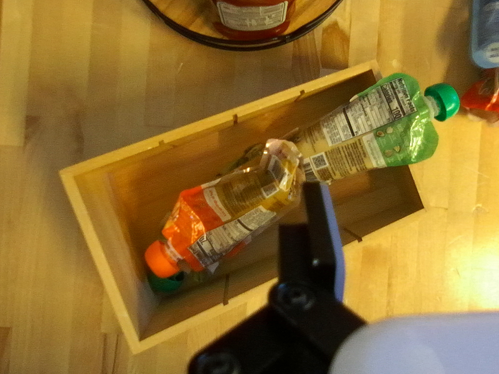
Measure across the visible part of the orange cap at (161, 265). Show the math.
Actual span ≈ 3.2 cm
Opposite edges: (149, 245), (169, 276)
Apparent span = √((169 - 149)² + (276 - 245)²) = 37 px
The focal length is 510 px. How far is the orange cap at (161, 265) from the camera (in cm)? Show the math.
Distance = focal length · actual span / apparent span = 510 · 3.2 / 37 = 44.1 cm
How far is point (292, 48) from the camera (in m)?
0.505
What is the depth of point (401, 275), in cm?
51.5
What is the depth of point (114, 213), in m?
0.441
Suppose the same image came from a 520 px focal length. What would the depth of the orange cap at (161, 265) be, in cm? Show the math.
Distance = focal length · actual span / apparent span = 520 · 3.2 / 37 = 45.0 cm
